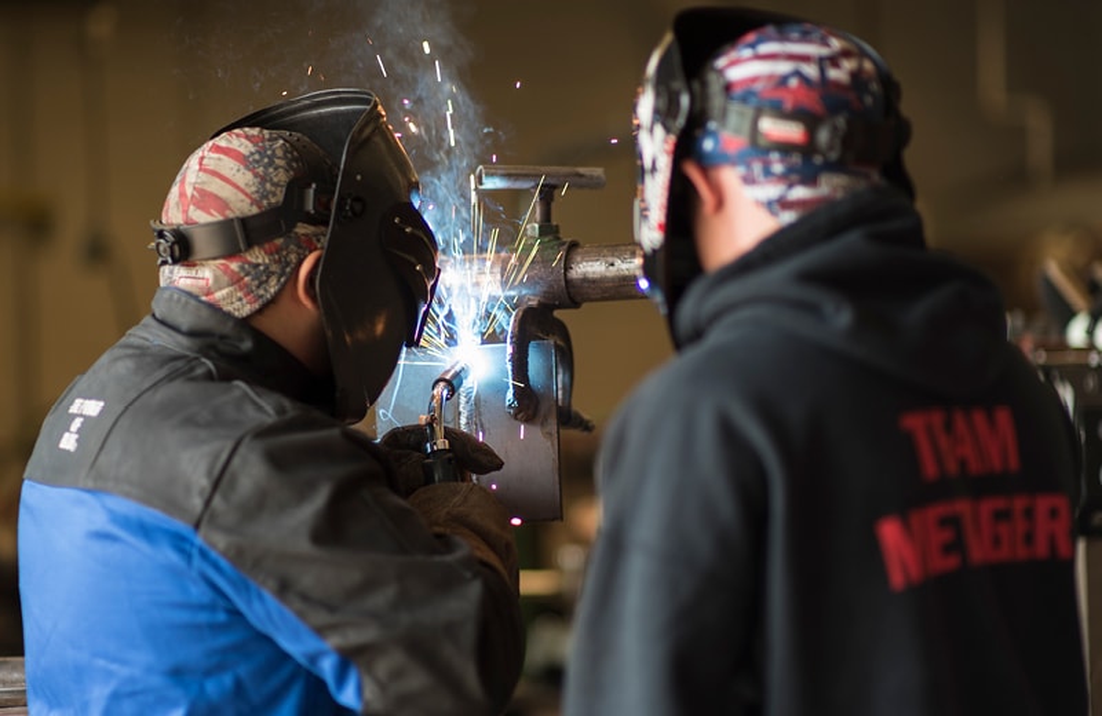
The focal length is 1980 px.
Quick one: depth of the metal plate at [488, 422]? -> Looks like 2.13 meters.
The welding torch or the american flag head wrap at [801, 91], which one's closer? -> Pretty sure it's the american flag head wrap.
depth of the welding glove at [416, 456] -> 1.98 meters, roughly.
